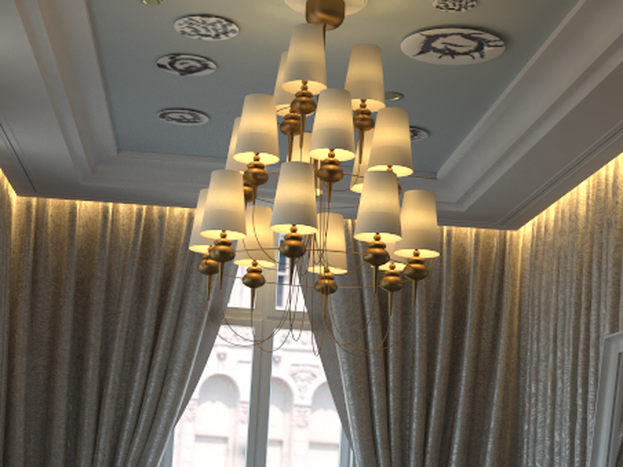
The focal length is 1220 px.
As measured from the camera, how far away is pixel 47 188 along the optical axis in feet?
37.7

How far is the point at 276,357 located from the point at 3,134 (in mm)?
9600

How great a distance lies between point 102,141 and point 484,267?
414cm

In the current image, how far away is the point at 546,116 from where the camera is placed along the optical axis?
8.86 m

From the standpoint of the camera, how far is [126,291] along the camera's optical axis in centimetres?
1179

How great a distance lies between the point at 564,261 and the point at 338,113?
194 inches

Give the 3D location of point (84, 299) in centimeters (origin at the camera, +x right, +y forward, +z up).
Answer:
(-224, 1195, -65)

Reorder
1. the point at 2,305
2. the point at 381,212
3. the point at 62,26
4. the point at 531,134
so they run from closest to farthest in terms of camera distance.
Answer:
the point at 381,212, the point at 62,26, the point at 531,134, the point at 2,305

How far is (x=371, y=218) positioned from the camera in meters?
6.54

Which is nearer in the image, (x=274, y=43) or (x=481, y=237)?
(x=274, y=43)

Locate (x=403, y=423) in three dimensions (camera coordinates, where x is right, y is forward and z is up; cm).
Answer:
(90, 1194, -186)

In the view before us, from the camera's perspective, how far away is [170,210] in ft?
40.0

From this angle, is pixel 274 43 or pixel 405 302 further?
pixel 405 302

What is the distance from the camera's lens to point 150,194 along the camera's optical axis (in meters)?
11.6

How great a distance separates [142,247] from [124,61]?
3.67 m

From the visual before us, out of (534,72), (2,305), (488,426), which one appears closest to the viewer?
(534,72)

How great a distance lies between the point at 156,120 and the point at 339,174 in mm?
3714

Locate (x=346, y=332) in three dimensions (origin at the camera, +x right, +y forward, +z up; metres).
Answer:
(0.34, 11.88, -0.96)

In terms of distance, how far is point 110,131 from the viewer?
10272mm

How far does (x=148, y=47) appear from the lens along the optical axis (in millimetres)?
8402

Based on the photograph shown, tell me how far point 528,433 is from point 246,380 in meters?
7.78

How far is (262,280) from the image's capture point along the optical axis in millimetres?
7523
